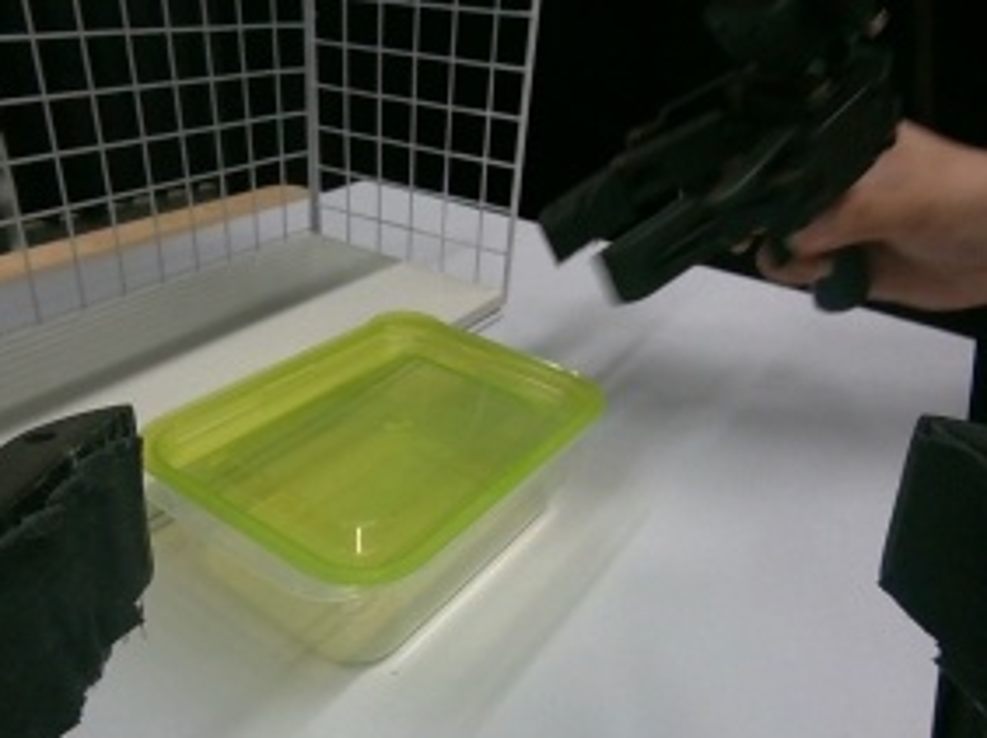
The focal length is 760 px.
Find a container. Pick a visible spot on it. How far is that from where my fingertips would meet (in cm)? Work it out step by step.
Where the fingertips would meet: at (513, 456), depth ≈ 11.2 cm
Container: at (379, 452), depth ≈ 28.7 cm
Forward = object depth - fingertip depth = 28.7 - 11.2 = 17.5 cm
Right of the fingertips ≈ -3.4 cm
Down from the fingertips ≈ 0.9 cm
Total distance = sqrt(forward^2 + right^2 + down^2) = sqrt(17.5^2 + (-3.4)^2 + 0.9^2) = 17.8 cm
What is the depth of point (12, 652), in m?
0.07
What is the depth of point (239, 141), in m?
0.54
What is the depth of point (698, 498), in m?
0.32
